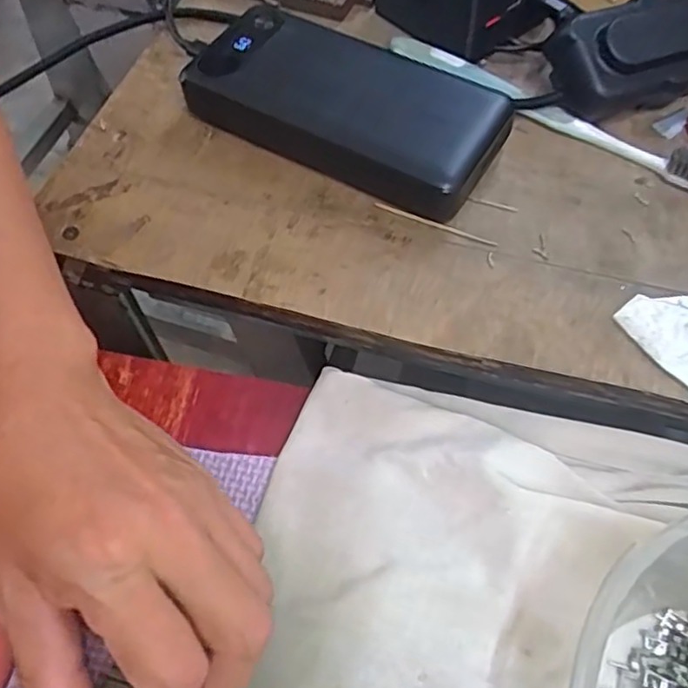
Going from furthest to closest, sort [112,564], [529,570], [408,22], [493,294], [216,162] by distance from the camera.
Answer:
[408,22] > [216,162] > [493,294] > [529,570] > [112,564]

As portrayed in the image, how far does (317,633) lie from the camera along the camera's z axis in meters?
0.245

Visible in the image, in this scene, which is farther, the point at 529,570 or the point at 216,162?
the point at 216,162

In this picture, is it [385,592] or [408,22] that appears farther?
[408,22]

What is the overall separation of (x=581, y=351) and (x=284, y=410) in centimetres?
13.0

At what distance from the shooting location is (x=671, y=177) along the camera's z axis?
30.6 centimetres

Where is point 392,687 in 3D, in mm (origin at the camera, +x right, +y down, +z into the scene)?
(17, 120, 236)

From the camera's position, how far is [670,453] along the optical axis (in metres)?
0.282

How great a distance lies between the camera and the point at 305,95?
30.7cm

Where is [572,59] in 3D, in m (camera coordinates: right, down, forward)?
(0.111, -0.138, 0.311)

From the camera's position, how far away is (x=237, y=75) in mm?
325

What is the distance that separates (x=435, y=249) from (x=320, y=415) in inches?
3.58

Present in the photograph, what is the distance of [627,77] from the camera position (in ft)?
1.002

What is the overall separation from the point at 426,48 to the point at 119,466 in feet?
0.880

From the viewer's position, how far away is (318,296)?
0.945 feet

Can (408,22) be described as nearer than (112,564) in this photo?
No

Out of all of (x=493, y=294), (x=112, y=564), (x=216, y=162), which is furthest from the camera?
(x=216, y=162)

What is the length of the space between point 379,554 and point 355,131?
0.603ft

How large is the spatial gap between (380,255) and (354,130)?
0.059 metres

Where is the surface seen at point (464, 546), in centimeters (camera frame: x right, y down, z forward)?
(4.5, 7.6, 25.0)

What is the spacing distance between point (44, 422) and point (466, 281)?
176mm

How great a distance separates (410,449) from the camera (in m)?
0.276

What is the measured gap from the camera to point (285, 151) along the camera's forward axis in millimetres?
324
